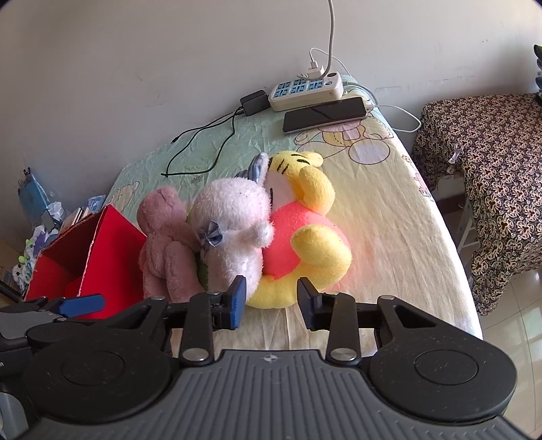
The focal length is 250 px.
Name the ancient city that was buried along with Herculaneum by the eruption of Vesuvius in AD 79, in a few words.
Pompeii

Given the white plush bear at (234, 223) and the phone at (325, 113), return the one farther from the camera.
phone

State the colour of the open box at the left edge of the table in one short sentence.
The open box is red.

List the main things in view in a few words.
Plush toys, box, power strip, phone, cables, tablecloth, chair

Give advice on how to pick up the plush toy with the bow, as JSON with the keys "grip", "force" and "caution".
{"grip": "close the jaws around the middle of the body", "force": "gentle but firm enough to compress the soft filling", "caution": "avoid pulling on the bow or catching the neighbouring toys"}

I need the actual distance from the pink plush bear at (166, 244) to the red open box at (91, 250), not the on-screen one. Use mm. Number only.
121

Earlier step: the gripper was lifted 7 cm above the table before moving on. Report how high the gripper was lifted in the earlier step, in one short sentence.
The gripper was lifted 7 cm above the table.

